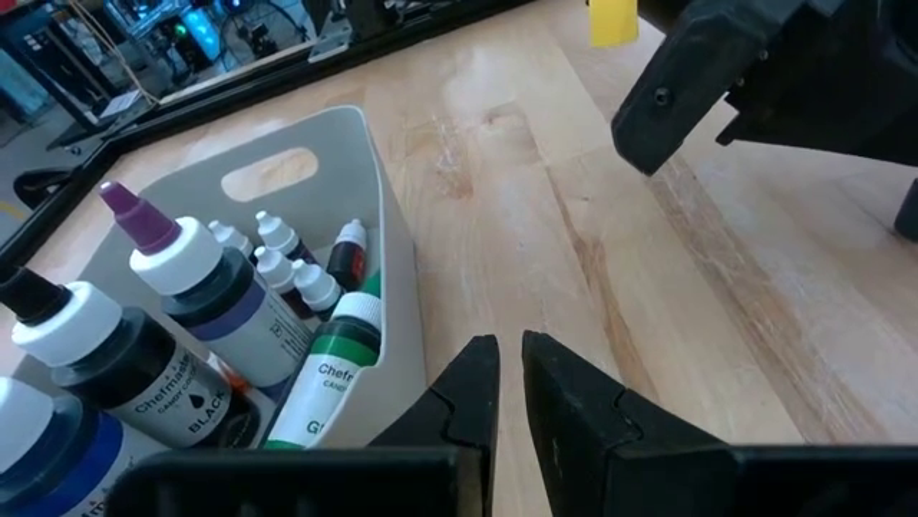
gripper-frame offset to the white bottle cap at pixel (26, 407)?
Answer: Left 13.6 centimetres, down 2.9 centimetres and forward 1.4 centimetres.
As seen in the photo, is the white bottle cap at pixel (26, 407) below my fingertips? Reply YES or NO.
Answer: YES.
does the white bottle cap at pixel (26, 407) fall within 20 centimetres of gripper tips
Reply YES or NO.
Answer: YES.
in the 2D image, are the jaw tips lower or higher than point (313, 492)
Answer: Higher.
